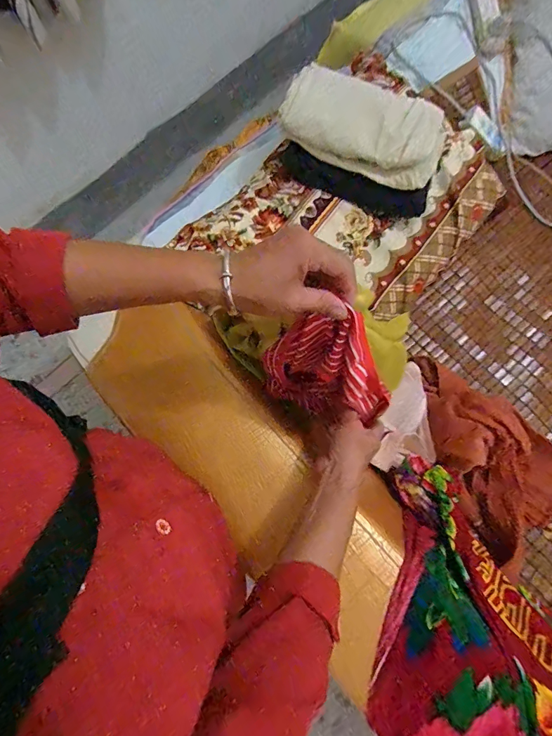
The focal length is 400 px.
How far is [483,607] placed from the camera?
0.480 metres

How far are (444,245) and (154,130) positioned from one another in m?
1.157

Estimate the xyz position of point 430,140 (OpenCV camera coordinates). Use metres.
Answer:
(0.253, -0.372, 0.652)

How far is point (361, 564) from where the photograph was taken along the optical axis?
18.61 inches

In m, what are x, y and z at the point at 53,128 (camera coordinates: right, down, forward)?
(-0.664, -0.712, 1.189)

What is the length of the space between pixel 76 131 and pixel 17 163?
0.205 meters

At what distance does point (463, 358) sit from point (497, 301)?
0.503ft

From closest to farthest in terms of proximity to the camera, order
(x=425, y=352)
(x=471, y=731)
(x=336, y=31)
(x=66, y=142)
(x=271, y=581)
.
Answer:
(x=271, y=581)
(x=471, y=731)
(x=425, y=352)
(x=336, y=31)
(x=66, y=142)

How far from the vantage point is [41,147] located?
1.222 meters

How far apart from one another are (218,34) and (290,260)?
4.763 ft

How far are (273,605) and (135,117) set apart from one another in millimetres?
1515

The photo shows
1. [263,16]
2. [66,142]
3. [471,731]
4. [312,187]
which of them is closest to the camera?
[471,731]

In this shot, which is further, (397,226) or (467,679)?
(397,226)

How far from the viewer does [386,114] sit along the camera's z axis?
2.148 feet

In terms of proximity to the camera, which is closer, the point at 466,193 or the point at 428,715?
the point at 428,715

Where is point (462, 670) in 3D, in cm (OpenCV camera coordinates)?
(20.5, 33.3, 43.9)

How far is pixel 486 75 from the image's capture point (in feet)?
3.036

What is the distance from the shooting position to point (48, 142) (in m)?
1.220

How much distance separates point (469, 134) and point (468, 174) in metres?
0.124

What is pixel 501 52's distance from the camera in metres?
0.911

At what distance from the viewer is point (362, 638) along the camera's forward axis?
1.477ft

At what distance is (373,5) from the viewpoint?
105.6cm

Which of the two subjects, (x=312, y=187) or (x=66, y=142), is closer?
(x=312, y=187)
